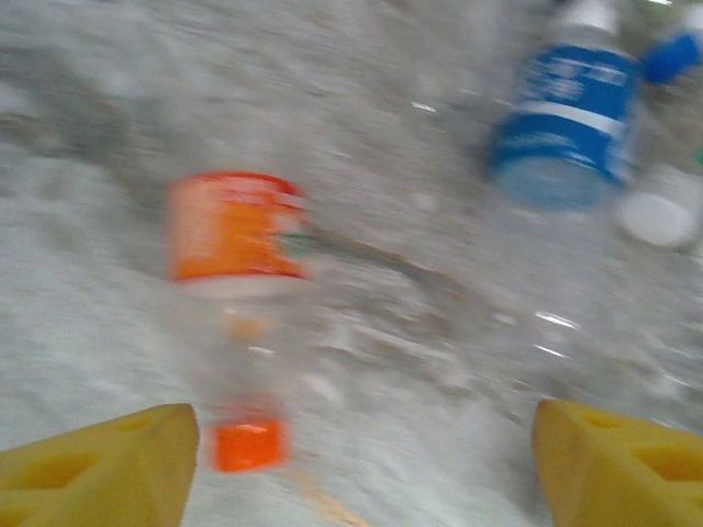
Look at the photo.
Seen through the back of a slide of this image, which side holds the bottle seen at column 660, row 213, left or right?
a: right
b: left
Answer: b
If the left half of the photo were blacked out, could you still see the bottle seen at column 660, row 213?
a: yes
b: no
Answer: a
